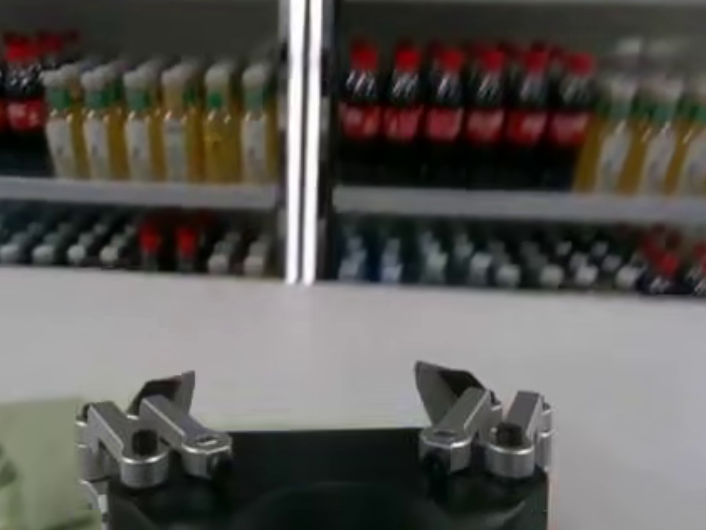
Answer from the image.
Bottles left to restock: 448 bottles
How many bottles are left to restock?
There are 448 bottles left to restock.
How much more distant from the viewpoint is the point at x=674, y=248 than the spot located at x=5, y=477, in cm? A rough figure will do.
88 cm
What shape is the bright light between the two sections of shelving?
It is a long, thin, straight vertical strip.
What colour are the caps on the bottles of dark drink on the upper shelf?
Red
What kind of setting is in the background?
Shelves stocked with bottled drinks, like in a shop
